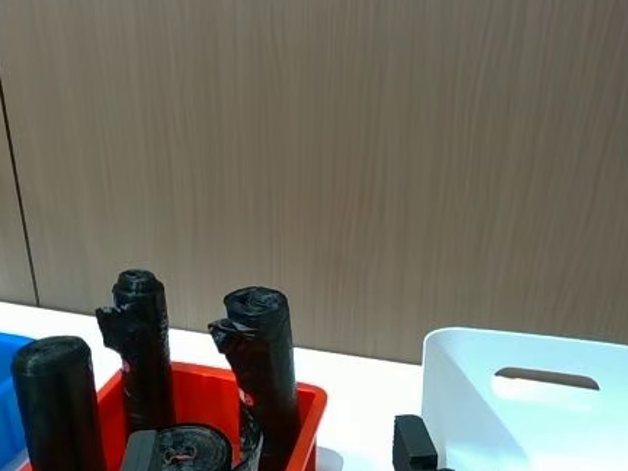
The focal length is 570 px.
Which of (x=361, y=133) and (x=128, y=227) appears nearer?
(x=361, y=133)

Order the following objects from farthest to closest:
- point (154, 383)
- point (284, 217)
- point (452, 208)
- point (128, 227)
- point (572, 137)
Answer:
point (128, 227), point (284, 217), point (452, 208), point (572, 137), point (154, 383)

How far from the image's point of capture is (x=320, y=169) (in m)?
0.594

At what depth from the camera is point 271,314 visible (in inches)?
15.01

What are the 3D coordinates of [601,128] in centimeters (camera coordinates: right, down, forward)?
(25.1, -9.3, 52.8)

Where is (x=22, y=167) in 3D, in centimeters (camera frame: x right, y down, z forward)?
(-35.6, -8.3, 67.4)

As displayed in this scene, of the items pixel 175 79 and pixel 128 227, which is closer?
pixel 175 79

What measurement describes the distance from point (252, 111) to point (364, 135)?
11.7cm

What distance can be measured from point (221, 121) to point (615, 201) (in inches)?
15.16

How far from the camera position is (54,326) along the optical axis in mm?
692

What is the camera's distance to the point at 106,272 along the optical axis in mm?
694

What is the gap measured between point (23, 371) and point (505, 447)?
0.379 m

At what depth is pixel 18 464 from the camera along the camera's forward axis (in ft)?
1.491

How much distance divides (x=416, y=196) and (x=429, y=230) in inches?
1.47

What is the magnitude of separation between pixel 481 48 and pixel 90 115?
414 mm

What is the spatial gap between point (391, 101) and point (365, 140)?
45 mm

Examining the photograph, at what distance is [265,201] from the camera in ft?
2.028

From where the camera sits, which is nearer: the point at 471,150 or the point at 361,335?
the point at 471,150

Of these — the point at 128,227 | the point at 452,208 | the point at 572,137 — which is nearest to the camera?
the point at 572,137

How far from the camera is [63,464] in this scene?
323 millimetres

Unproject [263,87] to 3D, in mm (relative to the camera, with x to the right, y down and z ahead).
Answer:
(-51, -148, 580)

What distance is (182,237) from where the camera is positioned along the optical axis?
2.149ft

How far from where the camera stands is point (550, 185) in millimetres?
552
